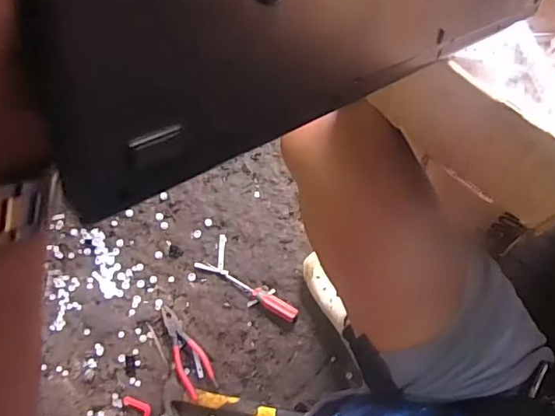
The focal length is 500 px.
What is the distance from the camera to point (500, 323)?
0.44 metres

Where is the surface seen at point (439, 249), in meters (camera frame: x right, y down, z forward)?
(0.145, 0.037, 0.433)

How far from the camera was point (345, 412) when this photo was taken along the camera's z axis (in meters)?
0.45

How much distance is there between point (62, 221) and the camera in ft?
3.18

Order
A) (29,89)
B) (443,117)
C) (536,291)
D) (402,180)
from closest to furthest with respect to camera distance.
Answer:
(29,89), (443,117), (402,180), (536,291)

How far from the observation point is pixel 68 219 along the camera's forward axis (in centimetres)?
96.9

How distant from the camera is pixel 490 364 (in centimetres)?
43.2

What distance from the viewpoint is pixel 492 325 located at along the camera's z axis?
0.43 metres

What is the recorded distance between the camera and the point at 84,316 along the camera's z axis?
3.035 feet

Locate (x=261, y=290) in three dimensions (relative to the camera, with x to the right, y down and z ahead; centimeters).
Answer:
(-2.8, 14.4, 86.1)

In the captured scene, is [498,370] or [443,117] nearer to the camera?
[443,117]

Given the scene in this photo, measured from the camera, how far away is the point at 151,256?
92.6cm

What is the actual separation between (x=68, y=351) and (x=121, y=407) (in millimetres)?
142

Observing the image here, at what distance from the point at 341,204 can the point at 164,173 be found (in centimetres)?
30.7

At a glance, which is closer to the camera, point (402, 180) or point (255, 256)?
point (402, 180)

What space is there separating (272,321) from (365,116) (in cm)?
51.9

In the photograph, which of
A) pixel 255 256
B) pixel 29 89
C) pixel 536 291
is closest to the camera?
pixel 29 89

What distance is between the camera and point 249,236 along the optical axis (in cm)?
89.8

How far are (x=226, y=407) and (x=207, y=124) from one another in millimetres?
762

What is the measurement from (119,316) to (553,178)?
791 mm

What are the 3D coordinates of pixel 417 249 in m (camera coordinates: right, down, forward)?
(0.126, 0.037, 0.435)

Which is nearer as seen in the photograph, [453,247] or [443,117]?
[443,117]

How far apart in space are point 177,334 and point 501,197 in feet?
2.12
